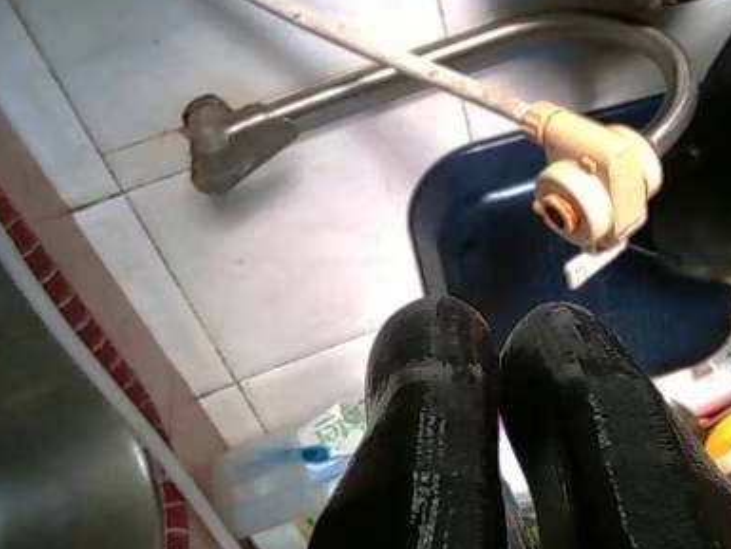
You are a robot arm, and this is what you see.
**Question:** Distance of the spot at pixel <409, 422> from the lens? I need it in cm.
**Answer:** 6.9 cm

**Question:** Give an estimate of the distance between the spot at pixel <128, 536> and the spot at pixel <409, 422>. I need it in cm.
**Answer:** 47.7 cm

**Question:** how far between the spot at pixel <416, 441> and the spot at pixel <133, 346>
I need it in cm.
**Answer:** 50.3 cm

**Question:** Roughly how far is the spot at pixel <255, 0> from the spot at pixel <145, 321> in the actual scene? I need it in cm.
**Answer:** 25.9 cm

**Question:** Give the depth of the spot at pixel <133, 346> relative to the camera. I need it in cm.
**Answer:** 54.1 cm

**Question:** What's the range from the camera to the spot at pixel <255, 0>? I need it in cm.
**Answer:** 42.1 cm

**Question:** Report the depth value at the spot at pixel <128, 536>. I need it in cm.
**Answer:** 49.3 cm

